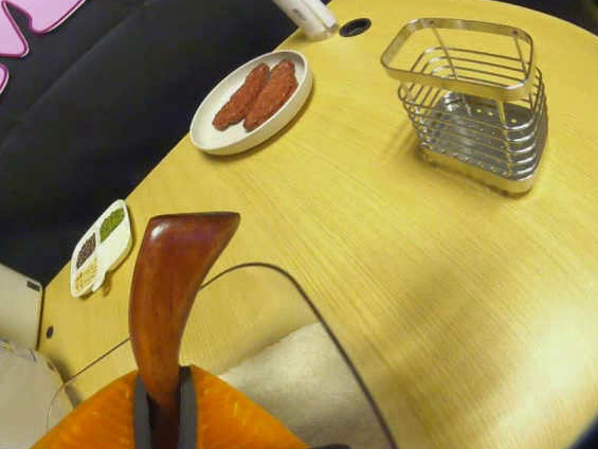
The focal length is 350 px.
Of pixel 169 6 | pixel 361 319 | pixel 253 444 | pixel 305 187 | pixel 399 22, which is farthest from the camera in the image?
pixel 169 6

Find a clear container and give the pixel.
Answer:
[330,331]

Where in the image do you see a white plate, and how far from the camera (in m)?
(223, 133), 0.444 m

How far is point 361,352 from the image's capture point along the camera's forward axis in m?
0.205

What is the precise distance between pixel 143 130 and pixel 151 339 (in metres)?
0.604

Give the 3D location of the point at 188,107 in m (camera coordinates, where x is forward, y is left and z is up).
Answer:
(0.610, 0.203, 0.265)

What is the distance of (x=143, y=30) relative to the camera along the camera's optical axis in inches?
18.96

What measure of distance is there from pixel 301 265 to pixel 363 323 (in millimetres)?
80

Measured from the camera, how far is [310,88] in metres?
0.381

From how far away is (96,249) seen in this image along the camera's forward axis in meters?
0.458

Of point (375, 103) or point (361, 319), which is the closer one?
point (361, 319)

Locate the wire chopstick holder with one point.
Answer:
(473, 102)

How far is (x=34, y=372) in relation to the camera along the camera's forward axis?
0.242m

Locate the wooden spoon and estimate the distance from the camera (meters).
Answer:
[169, 288], 0.091 meters

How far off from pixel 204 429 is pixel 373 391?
133 mm

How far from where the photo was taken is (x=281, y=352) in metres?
0.232

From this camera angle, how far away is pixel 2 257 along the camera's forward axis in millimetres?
533

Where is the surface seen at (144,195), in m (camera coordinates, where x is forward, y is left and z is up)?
(0.494, 0.242, 0.053)

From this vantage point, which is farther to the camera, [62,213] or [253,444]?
[62,213]

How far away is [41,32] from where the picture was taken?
373mm

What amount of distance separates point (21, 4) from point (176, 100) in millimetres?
381
